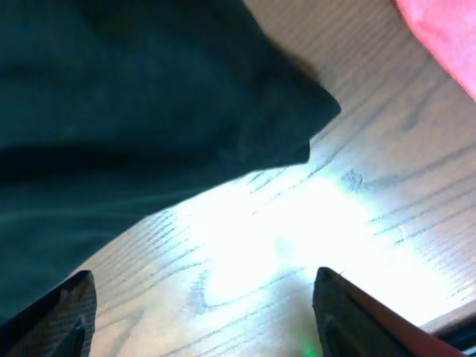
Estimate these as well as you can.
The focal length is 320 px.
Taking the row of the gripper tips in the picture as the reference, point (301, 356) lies below it.
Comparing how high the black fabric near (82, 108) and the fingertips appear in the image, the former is higher.
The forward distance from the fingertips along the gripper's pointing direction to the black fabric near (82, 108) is 145 millimeters.
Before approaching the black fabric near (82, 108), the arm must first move 82 millimeters left and 23 millimeters up.
